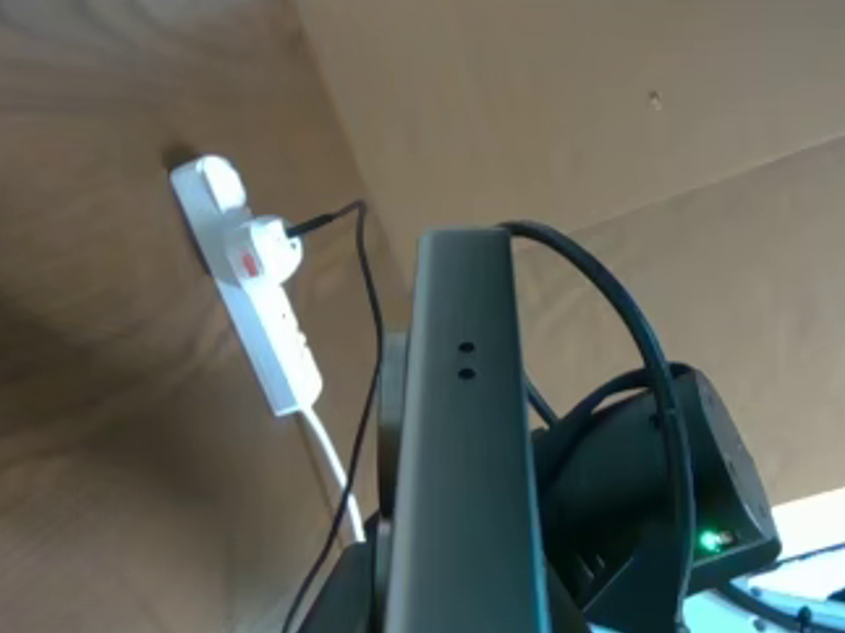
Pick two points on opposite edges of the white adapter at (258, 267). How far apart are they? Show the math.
Real size ≈ 20.5 cm
Edges: (210, 158), (317, 397)
Apparent size = √((317 - 210)² + (397 - 158)²) = 262 px
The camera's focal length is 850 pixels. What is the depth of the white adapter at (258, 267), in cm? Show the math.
Distance = focal length · real size / apparent size = 850 · 20.5 / 262 = 66.5 cm
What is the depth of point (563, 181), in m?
1.00
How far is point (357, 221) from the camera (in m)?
1.00
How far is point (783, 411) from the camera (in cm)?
101.1
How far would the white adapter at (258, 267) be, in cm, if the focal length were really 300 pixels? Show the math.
Distance = focal length · real size / apparent size = 300 · 20.5 / 262 = 23.5 cm
